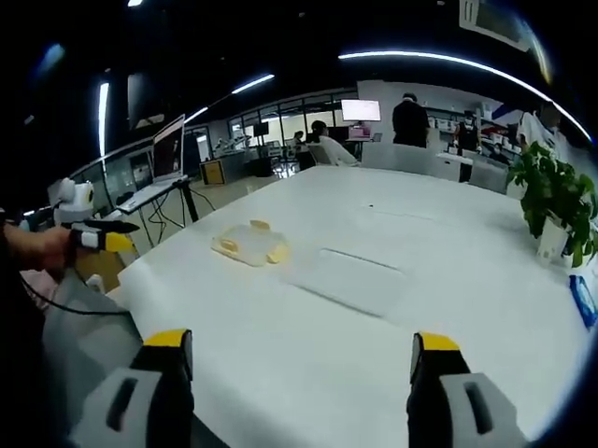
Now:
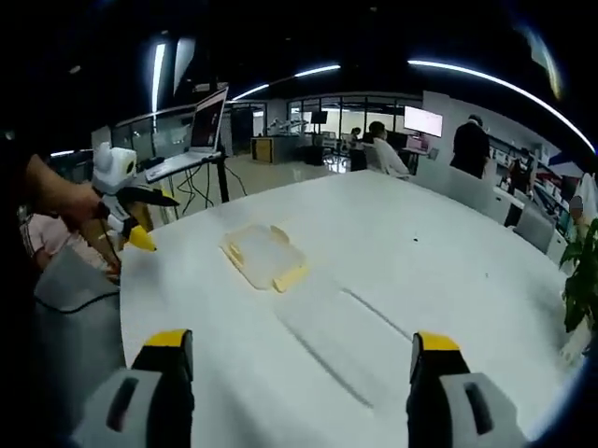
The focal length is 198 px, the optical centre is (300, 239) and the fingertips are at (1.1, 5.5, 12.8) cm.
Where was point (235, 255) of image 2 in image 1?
[229, 247]
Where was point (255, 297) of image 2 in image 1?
[254, 273]
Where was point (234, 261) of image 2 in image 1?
[229, 253]
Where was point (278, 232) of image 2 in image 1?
[258, 224]
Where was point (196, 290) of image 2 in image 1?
[203, 283]
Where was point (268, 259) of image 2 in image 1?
[257, 242]
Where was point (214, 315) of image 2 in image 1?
[226, 295]
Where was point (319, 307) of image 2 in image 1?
[310, 265]
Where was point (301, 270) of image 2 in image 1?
[286, 245]
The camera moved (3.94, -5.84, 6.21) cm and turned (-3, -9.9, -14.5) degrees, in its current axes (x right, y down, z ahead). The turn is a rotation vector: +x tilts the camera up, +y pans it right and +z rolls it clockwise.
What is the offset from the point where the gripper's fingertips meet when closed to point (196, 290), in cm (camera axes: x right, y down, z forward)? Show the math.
In image 1: (203, 283)
Lens distortion: large, but it has little effect on this depth
Without the rotation = (203, 283) rotated by (3, 9.9, 14.5) degrees = (237, 250)
Disparity in x = 237 - 196 = 41 px
Pixels from centre = 237 - 300 = -63 px
Depth = (focal length * move right - pixels from centre * move ahead) / disparity = (198 * 3.94 - (-63) * 6.21) / 41 = (780.12 - (-391.23)) / 41 = 1171.35 / 41 = 28.6 cm
Right of the camera: about -17.2 cm
Down from the camera: about 8.4 cm
From the fingertips = (right, down, depth) - fingertips = (-17.2, 8.4, 28.6) - (1.1, 5.5, 12.8) = (-18.3, 2.9, 15.8) cm
Between the fingers? no
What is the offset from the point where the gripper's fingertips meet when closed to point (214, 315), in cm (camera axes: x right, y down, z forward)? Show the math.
In image 1: (226, 295)
Lens distortion: too large to triangulate
Depth by eye: about 24.2 cm
Right of the camera: about -12.0 cm
Down from the camera: about 10.6 cm
From the fingertips = (right, down, depth) - fingertips = (-12.0, 10.6, 24.2) - (1.1, 5.5, 12.8) = (-13.1, 5.1, 11.4) cm
Between the fingers? no
